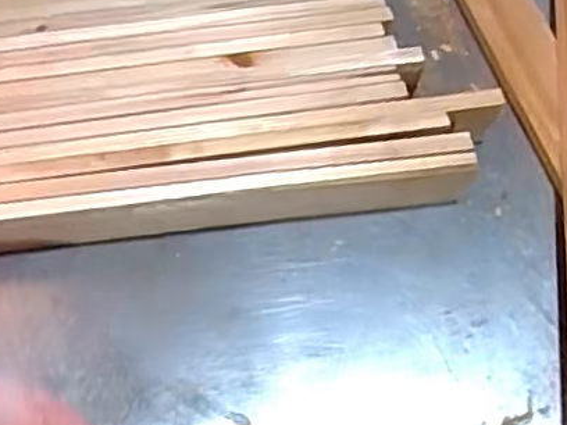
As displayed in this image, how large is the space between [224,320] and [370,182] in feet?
0.499

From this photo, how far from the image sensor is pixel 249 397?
569 mm

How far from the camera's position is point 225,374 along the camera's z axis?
1.889 feet

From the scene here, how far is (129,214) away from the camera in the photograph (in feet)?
1.925

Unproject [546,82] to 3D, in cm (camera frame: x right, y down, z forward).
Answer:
(20.4, -10.1, 62.9)

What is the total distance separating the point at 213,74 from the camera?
62.5cm

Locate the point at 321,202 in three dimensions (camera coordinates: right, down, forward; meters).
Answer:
(0.029, -0.008, 0.612)

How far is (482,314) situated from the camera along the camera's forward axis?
1.958 feet

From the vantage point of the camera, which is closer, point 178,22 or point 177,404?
point 177,404

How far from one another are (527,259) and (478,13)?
21.6cm

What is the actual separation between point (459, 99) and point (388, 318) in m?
0.177

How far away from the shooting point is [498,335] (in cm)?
59.1

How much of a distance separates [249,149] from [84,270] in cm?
16.6

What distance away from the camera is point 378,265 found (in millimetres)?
615

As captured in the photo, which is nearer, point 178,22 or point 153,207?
point 153,207

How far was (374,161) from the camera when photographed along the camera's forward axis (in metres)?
0.591

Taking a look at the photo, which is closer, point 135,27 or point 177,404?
point 177,404

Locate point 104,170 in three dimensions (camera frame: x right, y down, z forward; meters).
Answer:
(-0.136, -0.032, 0.582)

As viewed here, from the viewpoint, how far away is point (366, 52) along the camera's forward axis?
630mm

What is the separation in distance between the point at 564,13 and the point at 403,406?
33.7cm

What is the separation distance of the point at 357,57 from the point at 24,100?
0.269 meters
